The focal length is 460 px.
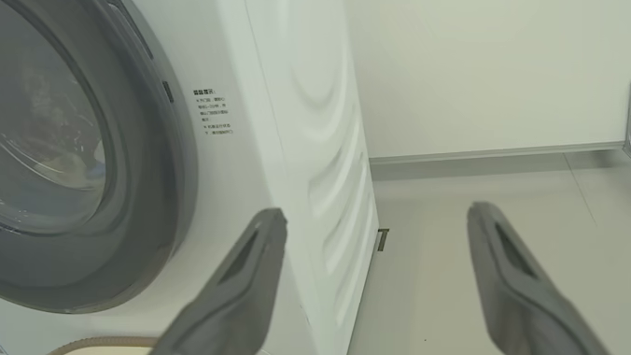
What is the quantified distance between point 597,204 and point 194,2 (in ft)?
2.93

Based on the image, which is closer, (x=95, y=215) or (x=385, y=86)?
(x=95, y=215)

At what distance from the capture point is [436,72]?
3.297ft

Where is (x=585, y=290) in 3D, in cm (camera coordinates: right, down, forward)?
(44.7, 18.9, 72.1)

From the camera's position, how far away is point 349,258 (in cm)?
73.3

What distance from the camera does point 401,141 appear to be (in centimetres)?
110.6

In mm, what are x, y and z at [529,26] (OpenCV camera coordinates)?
(451, -319, 914)

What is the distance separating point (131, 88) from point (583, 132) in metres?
0.97

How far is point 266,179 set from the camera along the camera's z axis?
469mm

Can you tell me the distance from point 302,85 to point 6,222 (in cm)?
40.2

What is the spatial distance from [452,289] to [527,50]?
21.13 inches

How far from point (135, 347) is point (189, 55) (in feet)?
1.38

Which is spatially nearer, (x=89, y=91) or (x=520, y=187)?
(x=89, y=91)

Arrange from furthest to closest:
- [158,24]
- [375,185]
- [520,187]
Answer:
[375,185] > [520,187] > [158,24]

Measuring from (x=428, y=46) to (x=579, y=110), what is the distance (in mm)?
374

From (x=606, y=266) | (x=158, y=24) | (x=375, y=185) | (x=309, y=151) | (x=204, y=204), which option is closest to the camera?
(x=158, y=24)

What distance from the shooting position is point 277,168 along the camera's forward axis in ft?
1.60

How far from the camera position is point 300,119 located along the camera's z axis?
0.55 meters

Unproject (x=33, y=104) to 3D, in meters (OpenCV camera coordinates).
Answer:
(-0.331, -0.087, 0.585)

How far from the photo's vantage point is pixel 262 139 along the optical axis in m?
0.46

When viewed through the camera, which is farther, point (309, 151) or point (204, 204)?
point (309, 151)

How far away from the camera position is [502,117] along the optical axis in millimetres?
1020

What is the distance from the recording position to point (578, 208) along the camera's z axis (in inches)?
35.92
